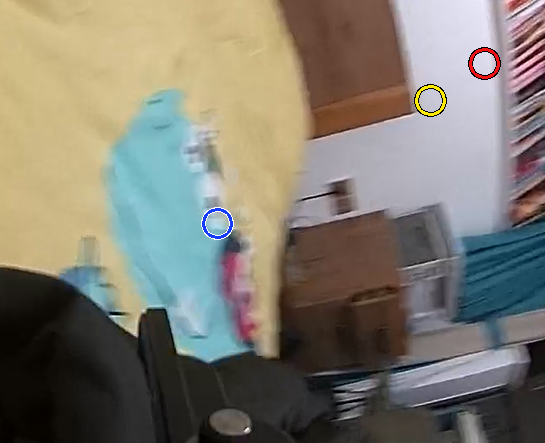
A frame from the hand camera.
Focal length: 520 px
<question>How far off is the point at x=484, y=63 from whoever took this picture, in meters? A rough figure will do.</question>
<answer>1.7 m</answer>
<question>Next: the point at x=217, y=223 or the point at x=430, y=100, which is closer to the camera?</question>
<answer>the point at x=217, y=223</answer>
